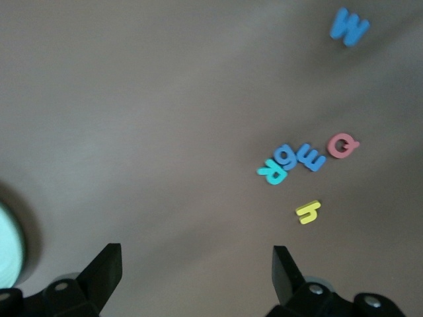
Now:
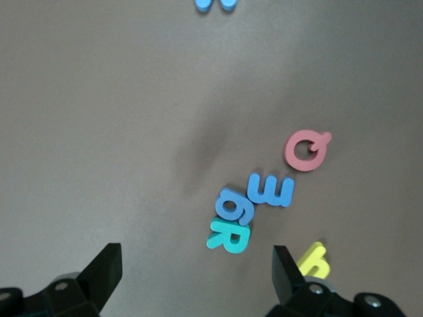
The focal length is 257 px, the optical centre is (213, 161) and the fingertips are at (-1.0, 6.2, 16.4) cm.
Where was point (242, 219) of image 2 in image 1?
[286, 166]
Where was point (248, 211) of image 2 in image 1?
[292, 163]
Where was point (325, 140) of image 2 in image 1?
[354, 145]
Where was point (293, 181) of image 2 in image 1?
[325, 159]
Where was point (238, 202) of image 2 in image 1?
[289, 155]
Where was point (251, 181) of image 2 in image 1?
[303, 147]
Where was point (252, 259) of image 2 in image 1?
[277, 192]
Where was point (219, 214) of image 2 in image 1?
[274, 156]
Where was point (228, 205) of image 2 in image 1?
[283, 154]
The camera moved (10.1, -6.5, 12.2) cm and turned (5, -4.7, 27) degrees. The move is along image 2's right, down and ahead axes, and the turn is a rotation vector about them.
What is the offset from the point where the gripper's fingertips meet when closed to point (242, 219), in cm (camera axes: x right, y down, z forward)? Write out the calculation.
Same point in image 1: (286, 166)
Lens distortion: small
Corrected for the turn = (286, 166) rotated by (-5, 4.7, -27) degrees = (308, 148)
Shift in y = 148 − 219 = -71 px
Pixels from centre = 148 − 161 = -13 px
Depth = (focal length × move down − pixels from centre × move ahead) ÷ shift = (257 × (-6.5) − (-13) × 12.2) ÷ (-71) = (-1670.5 − (-158.6)) ÷ (-71) = -1511.9 ÷ (-71) = 21.3 cm
Right of the camera = (x − centre x) × depth ÷ focal length = (242 − 213) × 21.3 ÷ 257 = 2.4 cm
Down from the camera = (y − centre y) × depth ÷ focal length = (219 − 161) × 21.3 ÷ 257 = 4.8 cm
From the fingertips = (right, down, depth) − fingertips = (2.4, 4.8, 21.3) − (-1.0, 6.2, 16.4) = (3.4, -1.4, 4.9) cm
Is that point where the fingertips would close? no
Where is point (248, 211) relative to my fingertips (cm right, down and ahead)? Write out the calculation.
Same point in image 1: (292, 163)
Lens distortion: small
Corrected for the turn = (292, 163) rotated by (-5, 4.7, -27) degrees = (312, 143)
Shift in y = 143 − 211 = -68 px
Pixels from centre = 143 − 161 = -18 px
Depth = (focal length × move down − pixels from centre × move ahead) ÷ shift = (257 × (-6.5) − (-18) × 12.2) ÷ (-68) = (-1670.5 − (-219.6)) ÷ (-68) = -1450.9 ÷ (-68) = 21.3 cm
Right of the camera = (x − centre x) × depth ÷ focal length = (248 − 213) × 21.3 ÷ 257 = 2.9 cm
Down from the camera = (y − centre y) × depth ÷ focal length = (211 − 161) × 21.3 ÷ 257 = 4.1 cm
From the fingertips = (right, down, depth) − fingertips = (2.9, 4.1, 21.3) − (-1.0, 6.2, 16.4) = (3.9, -2.1, 4.9) cm
Is that point where the fingertips would close? no
